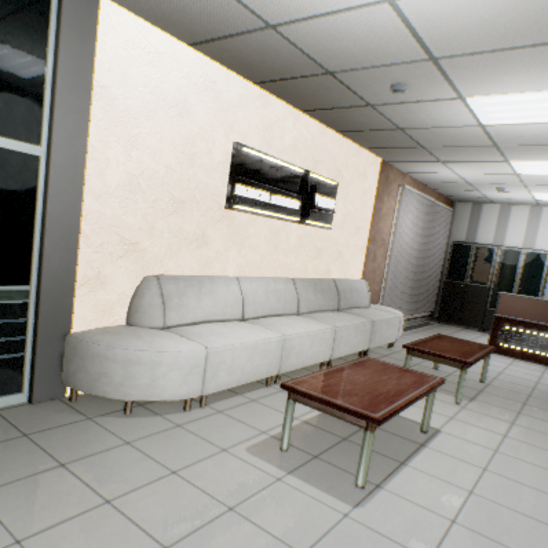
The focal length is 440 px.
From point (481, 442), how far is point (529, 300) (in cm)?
516

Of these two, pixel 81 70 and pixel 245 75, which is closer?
pixel 81 70

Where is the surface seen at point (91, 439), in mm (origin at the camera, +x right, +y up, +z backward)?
(-1322, -1201, -3054)

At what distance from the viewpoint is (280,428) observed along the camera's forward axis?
3.76m

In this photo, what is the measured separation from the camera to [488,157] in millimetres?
7106

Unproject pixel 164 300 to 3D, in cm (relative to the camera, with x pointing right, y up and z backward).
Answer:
(-106, -26, -415)

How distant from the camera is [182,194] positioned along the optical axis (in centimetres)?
448

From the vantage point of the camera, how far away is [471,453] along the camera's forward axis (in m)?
3.88

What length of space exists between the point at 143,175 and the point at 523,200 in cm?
970

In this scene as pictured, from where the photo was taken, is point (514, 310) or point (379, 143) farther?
point (514, 310)

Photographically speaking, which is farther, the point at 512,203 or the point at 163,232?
the point at 512,203

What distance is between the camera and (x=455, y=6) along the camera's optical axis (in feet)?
10.2

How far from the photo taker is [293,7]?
3.34 metres

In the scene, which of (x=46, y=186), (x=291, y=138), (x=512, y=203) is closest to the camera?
(x=46, y=186)

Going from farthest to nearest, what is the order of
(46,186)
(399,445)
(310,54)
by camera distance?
(310,54) → (399,445) → (46,186)

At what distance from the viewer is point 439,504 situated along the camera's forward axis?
9.71 ft

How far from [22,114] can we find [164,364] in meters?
2.17

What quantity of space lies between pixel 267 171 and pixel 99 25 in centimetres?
247

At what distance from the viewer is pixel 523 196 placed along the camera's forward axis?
10165mm

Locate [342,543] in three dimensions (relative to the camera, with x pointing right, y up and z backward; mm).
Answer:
(370, -1489, -2394)

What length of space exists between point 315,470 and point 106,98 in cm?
338

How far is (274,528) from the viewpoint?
242 centimetres

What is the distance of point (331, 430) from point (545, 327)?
618 cm
